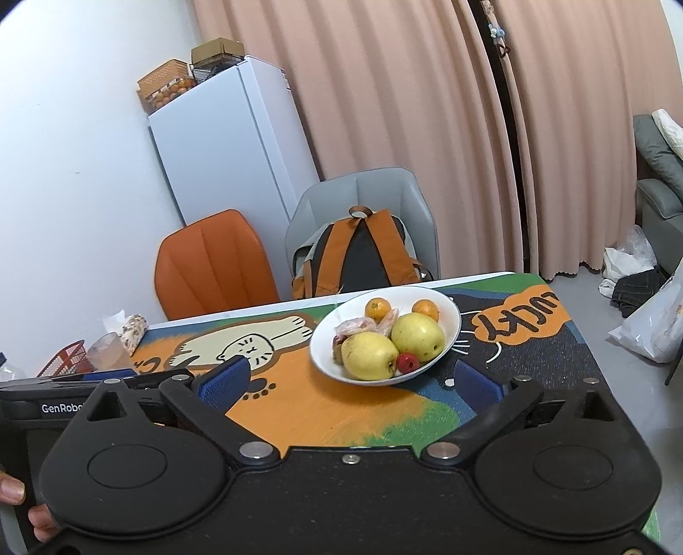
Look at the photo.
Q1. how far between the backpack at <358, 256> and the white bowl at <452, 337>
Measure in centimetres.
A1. I'd say 49.6 centimetres.

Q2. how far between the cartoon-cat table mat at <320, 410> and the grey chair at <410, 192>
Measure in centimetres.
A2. I'd say 65.7 centimetres.

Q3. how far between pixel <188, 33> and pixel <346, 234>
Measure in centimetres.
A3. I'd say 166.0 centimetres.

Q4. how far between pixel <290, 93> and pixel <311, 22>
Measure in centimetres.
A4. I'd say 41.7 centimetres.

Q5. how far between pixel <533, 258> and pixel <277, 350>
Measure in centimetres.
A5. I'd say 154.7 centimetres.

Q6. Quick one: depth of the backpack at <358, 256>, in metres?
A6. That's 0.830 metres.

